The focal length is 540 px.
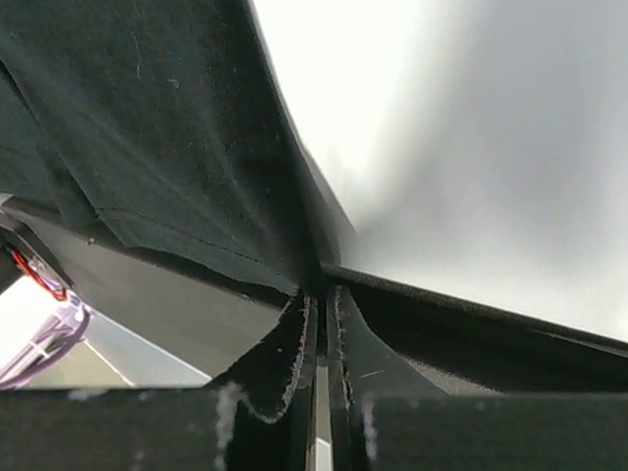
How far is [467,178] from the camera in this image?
119mm

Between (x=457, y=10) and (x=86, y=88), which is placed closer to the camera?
(x=457, y=10)

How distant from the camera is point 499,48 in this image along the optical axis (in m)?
0.095

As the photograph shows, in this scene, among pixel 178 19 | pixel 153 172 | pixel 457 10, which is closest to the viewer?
pixel 457 10

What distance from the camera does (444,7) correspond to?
3.81 inches

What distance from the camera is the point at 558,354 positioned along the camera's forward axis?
0.436 feet

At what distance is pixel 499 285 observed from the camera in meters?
0.134

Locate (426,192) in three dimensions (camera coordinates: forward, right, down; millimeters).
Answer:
(129, 27, -11)

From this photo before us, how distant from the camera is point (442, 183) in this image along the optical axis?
124 mm

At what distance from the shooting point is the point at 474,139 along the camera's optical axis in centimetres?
11.1

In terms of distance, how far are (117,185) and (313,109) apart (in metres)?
0.128

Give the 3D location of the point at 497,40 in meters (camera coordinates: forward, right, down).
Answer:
(0.095, 0.033, -0.035)

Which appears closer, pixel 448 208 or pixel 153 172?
pixel 448 208

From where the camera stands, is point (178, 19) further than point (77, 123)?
No

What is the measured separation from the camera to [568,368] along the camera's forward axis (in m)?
0.133

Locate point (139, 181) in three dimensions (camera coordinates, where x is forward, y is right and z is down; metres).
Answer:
(0.214, -0.071, -0.022)

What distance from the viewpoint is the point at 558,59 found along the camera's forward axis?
9.0 cm

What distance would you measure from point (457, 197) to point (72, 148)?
181 mm

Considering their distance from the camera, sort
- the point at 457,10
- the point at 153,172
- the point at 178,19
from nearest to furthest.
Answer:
the point at 457,10 < the point at 178,19 < the point at 153,172

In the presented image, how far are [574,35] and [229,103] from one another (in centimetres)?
9.1

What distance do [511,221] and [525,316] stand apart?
32 millimetres

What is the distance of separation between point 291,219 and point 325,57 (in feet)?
0.194

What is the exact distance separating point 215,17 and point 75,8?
57 mm
